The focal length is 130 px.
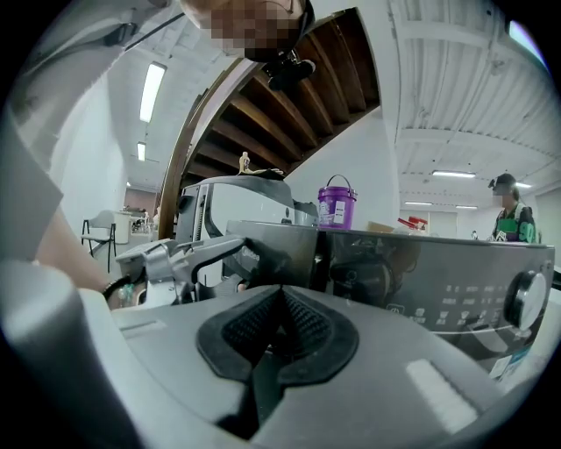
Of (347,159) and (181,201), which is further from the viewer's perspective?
(347,159)

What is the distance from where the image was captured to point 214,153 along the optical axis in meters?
1.21

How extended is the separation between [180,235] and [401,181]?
4.92 metres

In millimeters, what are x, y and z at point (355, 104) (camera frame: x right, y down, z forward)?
(900, -1437, 1211)

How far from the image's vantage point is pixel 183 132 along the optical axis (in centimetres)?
109.4

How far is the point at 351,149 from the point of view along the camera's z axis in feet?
4.70

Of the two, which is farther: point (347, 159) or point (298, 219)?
point (347, 159)

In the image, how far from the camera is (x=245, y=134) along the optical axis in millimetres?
1218

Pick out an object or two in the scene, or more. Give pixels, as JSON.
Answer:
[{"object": "controls", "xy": [455, 295]}]

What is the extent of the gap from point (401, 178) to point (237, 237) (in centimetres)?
455.3

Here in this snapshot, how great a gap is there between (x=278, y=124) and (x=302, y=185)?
2.696 ft

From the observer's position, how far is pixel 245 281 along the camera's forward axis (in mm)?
195

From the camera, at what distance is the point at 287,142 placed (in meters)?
1.44

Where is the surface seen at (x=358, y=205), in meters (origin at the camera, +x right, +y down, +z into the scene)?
(0.863, -0.163, 1.384)

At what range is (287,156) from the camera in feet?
5.60

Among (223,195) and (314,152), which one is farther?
(314,152)

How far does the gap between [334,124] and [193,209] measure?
1.91 meters

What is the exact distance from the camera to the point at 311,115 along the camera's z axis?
1237mm
